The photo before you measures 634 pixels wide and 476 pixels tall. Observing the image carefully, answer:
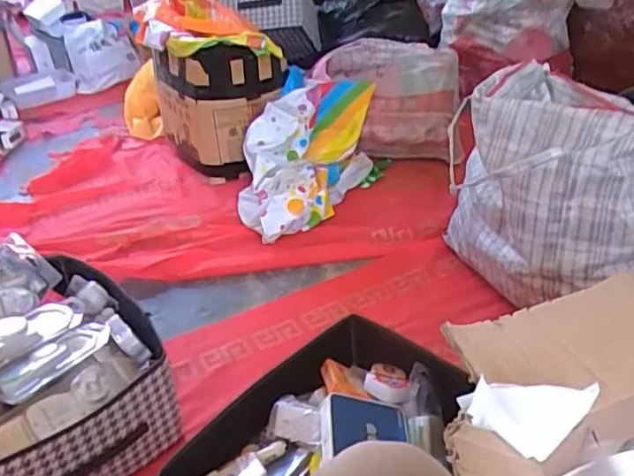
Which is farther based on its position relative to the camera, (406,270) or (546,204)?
(406,270)

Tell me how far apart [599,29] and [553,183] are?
1369 millimetres

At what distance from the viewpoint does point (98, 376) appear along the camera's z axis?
2.986ft

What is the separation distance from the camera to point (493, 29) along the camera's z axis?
74.11 inches

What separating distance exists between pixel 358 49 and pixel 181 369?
114.6 centimetres

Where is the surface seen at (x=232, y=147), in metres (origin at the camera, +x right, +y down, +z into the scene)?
(-0.258, -0.279, 1.819)

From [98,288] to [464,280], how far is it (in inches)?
30.99

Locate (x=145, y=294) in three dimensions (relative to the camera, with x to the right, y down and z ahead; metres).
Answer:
(-0.411, 0.135, 1.418)

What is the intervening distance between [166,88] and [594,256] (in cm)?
144.2

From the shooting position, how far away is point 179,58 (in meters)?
1.758

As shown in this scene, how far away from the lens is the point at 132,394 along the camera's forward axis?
884mm

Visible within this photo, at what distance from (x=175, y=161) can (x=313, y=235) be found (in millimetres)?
658

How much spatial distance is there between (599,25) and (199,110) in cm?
139.7

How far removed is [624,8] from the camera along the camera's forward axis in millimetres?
1980

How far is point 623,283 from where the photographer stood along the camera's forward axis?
716 mm

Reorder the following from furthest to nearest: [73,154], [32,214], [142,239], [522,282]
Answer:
1. [73,154]
2. [32,214]
3. [142,239]
4. [522,282]

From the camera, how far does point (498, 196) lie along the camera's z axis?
3.661 feet

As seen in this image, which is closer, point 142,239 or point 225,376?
point 225,376

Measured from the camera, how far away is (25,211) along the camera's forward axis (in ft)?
5.540

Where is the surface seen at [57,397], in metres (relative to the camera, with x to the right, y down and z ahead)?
(-0.390, 0.240, 0.888)

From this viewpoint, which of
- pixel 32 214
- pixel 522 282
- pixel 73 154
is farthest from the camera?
pixel 73 154

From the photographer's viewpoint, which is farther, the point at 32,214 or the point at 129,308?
the point at 32,214

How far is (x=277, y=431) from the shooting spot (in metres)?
0.850
